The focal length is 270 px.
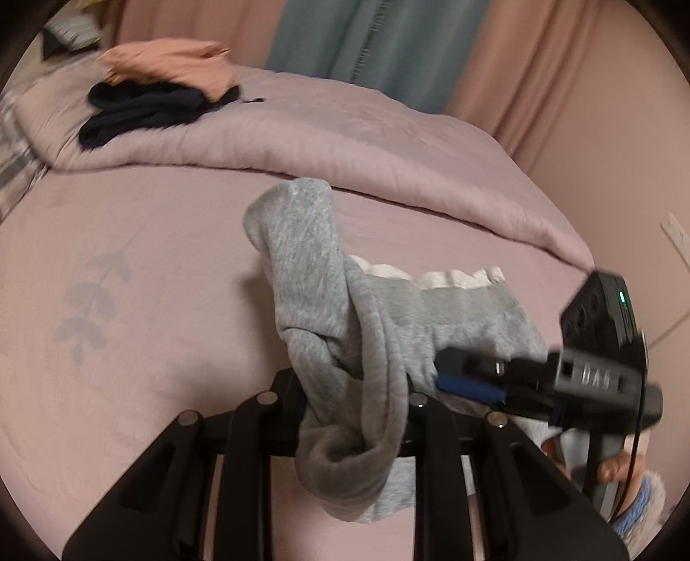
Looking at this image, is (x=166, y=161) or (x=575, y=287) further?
(x=575, y=287)

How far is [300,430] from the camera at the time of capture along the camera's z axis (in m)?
0.076

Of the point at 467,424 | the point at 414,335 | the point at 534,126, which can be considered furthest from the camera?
the point at 534,126

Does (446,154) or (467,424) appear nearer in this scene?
(467,424)

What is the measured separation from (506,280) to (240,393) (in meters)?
0.417

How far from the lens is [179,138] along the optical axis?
30.2cm

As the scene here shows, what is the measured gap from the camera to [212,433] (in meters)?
0.066

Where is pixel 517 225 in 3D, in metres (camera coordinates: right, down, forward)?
(0.367, -0.127, 0.484)

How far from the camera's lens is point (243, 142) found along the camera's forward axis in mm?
332

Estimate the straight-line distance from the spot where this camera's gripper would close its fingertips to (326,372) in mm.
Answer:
38

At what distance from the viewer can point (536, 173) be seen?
3.826 feet

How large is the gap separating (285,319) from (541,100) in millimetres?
1627

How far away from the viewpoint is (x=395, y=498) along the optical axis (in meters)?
0.139

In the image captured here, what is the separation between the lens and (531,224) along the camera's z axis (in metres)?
0.493

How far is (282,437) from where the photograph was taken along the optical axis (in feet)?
0.229

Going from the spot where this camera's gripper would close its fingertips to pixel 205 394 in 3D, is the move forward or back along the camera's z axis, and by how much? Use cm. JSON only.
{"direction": "forward", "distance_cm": 2.9}

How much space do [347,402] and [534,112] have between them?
1617 millimetres

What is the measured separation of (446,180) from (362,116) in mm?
327

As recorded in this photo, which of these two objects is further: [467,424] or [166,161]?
[166,161]

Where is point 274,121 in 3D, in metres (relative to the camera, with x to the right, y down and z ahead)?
(-0.114, -0.256, 0.353)

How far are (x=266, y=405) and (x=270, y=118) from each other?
42.1cm

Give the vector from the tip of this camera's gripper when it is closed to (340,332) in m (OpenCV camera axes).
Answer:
(-0.002, -0.016, -0.027)

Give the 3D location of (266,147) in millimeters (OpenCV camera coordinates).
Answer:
(-117, -199, 341)

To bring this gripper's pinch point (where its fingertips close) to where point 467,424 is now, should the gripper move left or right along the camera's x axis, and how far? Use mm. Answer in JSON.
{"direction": "right", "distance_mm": 39}

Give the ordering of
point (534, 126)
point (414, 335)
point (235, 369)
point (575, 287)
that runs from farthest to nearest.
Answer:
point (534, 126), point (575, 287), point (414, 335), point (235, 369)

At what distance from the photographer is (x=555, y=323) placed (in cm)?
36.3

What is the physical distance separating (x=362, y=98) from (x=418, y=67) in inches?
14.38
